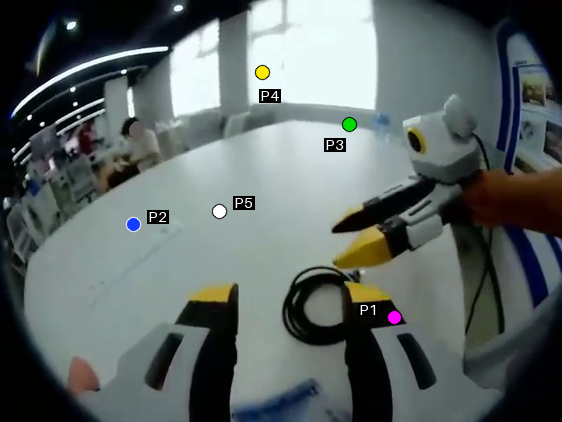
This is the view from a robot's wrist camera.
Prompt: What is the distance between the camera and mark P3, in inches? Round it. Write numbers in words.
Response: Seventy-six inches.

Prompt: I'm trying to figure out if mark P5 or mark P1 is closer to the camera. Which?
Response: Mark P1.

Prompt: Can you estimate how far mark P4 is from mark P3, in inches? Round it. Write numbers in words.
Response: Fifty-five inches.

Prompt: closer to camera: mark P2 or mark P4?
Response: Mark P2.

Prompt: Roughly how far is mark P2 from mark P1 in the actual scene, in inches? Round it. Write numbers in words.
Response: Twenty-two inches.

